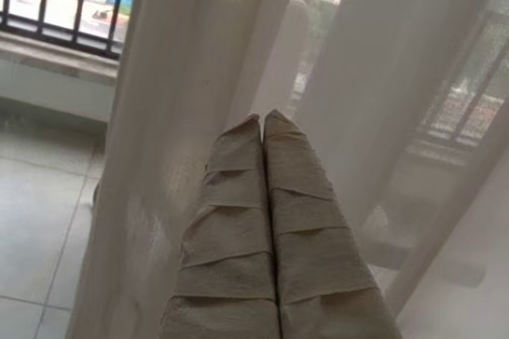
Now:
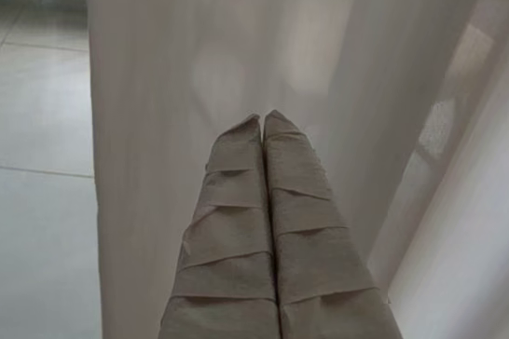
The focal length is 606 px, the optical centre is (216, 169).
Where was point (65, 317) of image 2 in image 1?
out of view
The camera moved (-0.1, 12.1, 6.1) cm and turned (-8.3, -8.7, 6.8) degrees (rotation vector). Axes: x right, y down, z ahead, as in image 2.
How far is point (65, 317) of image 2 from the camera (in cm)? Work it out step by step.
Match in image 1: out of view, so can't triangulate
Estimated depth ≈ 131.6 cm
